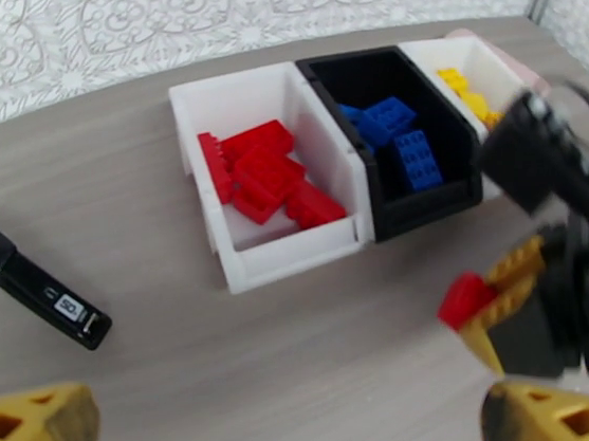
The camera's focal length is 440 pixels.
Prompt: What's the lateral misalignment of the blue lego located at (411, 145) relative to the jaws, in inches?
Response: right: 4.7 in

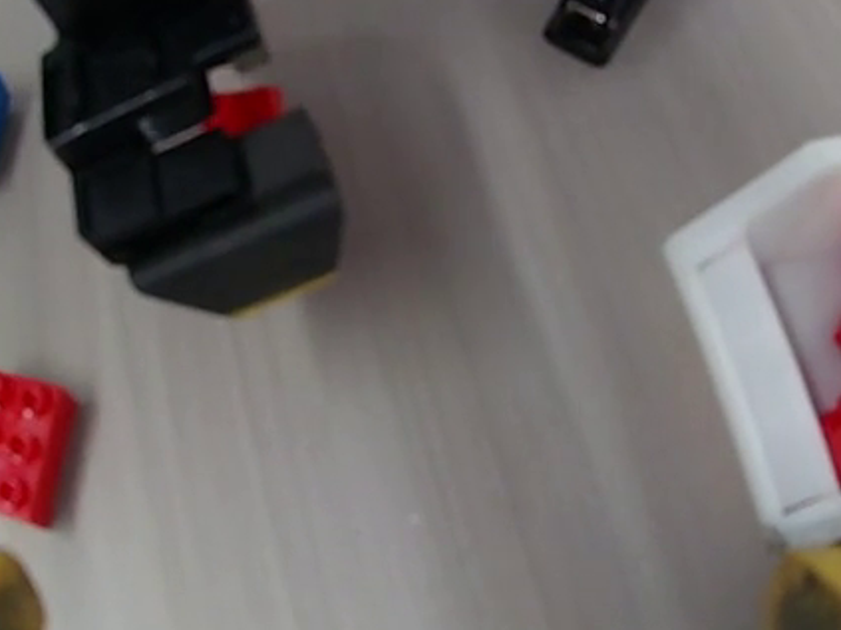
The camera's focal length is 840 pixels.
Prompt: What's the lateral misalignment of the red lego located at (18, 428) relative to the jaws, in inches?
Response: left: 5.2 in

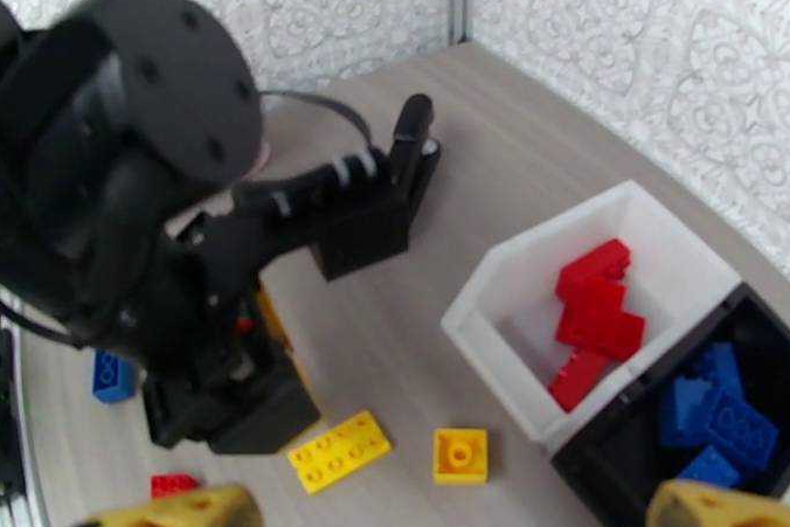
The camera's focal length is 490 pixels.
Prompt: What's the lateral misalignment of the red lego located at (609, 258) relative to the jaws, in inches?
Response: right: 4.5 in

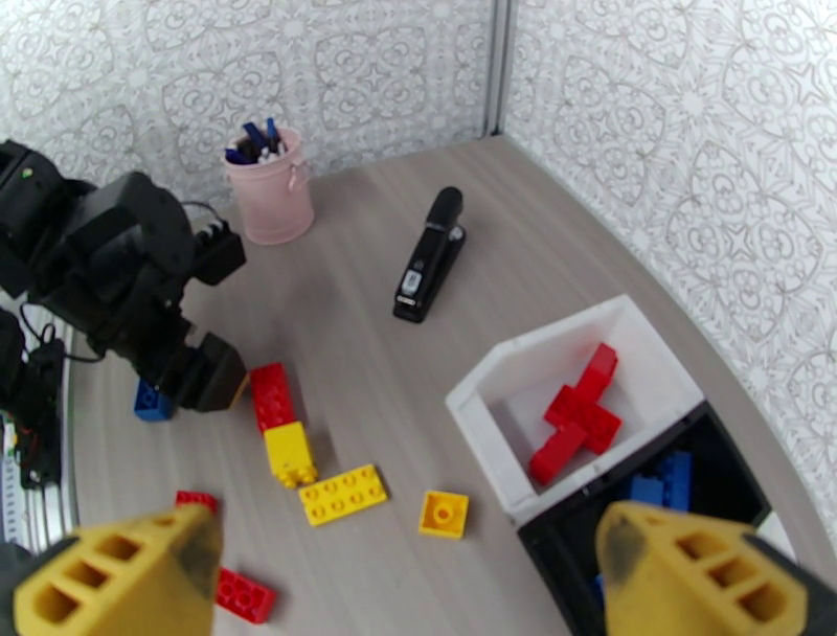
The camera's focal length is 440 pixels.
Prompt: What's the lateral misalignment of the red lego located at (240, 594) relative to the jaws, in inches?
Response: left: 5.2 in

